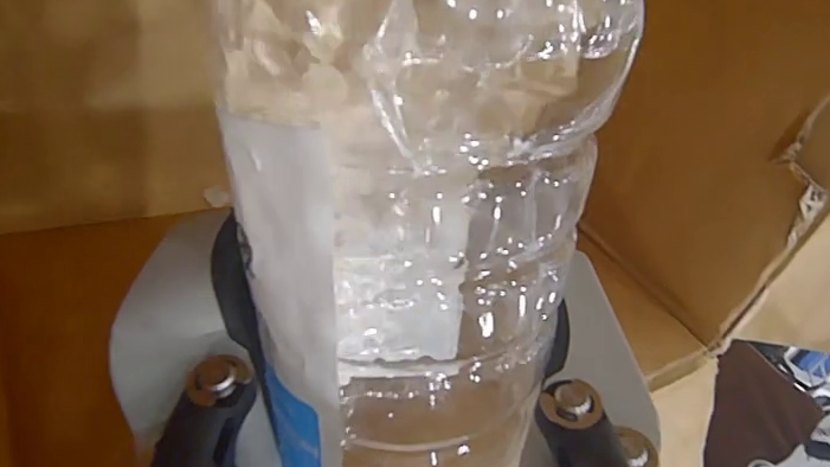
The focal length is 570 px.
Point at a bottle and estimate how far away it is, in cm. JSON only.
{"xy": [411, 50], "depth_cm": 6.7}
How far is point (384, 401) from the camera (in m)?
0.09
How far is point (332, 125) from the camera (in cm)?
7.1
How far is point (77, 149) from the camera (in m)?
0.21
